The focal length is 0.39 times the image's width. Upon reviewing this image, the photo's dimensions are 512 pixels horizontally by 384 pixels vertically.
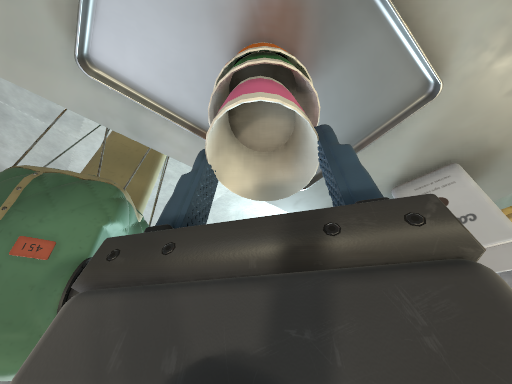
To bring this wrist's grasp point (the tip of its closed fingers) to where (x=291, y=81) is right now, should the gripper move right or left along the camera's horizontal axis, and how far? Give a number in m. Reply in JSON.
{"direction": "right", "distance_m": 0.026}

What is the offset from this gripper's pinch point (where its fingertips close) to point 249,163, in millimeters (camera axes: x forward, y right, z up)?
(32, -11, -5)

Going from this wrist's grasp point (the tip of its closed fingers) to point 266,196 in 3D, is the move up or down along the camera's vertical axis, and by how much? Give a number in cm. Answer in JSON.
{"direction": "down", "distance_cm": 3.3}

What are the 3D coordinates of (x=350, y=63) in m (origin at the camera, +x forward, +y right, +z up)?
(0.202, 0.090, 0.122)

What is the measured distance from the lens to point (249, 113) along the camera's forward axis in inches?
6.40

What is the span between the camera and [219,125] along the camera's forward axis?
14.4 cm

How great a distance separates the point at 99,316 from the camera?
5.5 cm

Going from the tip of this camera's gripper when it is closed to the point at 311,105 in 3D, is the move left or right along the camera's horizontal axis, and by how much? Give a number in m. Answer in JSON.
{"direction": "right", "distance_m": 0.038}

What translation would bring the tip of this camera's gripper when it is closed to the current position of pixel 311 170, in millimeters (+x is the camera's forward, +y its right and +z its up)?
(-2, 33, -15)

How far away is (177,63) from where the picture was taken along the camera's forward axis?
7.92 inches

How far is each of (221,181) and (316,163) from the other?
67mm

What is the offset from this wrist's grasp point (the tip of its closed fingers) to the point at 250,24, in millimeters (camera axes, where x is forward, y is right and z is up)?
(29, -10, 111)

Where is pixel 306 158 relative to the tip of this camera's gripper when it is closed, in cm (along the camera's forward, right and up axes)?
(0.5, 3.1, -0.5)

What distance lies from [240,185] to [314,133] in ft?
0.231

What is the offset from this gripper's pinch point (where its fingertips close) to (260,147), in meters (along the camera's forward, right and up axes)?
(0.038, -0.002, 0.010)

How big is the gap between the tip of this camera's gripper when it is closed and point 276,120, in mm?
34

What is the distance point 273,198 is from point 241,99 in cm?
8.3

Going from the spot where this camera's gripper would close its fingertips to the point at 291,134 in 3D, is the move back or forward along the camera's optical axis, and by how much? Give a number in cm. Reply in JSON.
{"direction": "forward", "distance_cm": 2.7}

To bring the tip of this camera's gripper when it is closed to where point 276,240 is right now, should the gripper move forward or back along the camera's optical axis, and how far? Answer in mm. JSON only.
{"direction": "back", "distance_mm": 89}

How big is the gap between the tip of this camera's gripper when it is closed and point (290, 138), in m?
0.040
